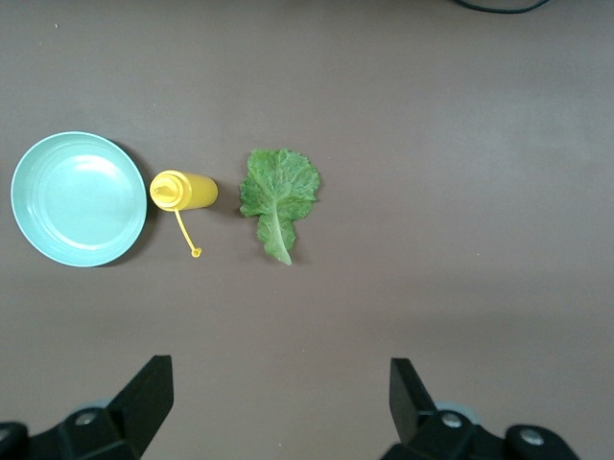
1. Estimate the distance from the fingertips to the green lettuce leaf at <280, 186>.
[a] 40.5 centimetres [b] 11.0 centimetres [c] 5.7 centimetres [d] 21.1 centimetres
a
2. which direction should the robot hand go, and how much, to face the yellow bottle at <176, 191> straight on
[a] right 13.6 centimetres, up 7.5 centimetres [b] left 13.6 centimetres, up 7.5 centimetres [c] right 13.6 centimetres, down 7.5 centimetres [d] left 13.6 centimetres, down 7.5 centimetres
b
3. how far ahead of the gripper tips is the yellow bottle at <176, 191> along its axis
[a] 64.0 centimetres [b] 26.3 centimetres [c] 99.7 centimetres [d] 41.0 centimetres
b
